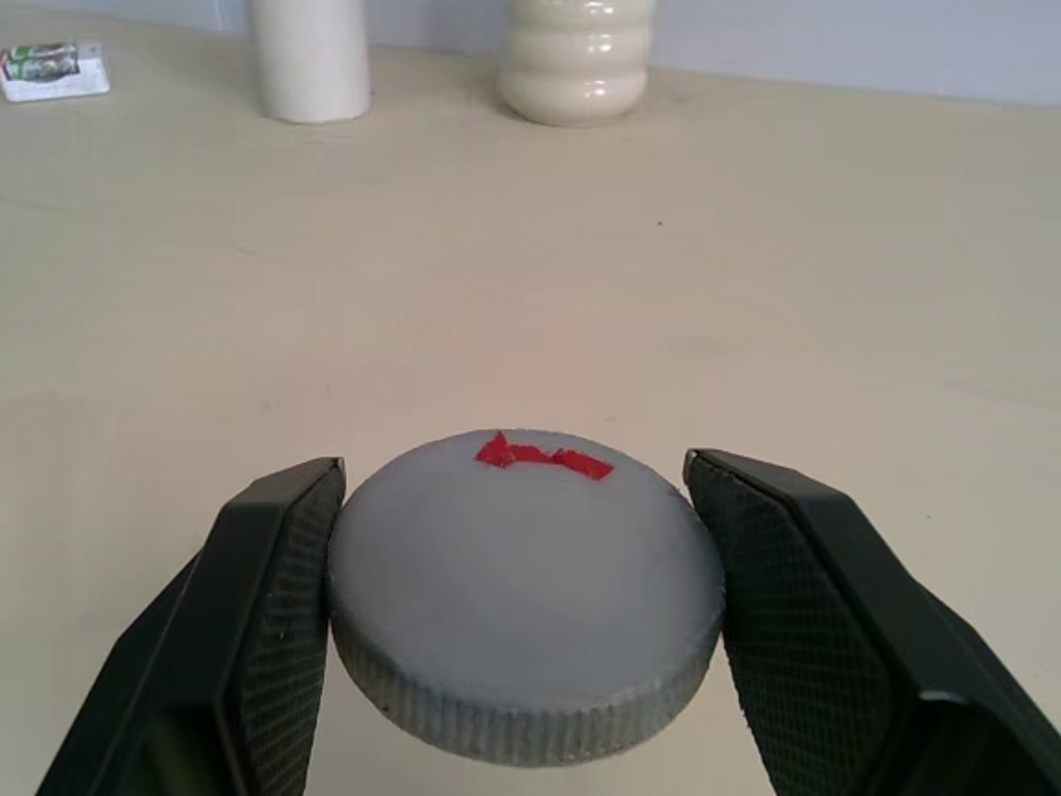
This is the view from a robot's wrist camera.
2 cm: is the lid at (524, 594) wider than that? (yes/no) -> yes
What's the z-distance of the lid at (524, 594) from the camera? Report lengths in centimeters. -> approx. 7.7 cm
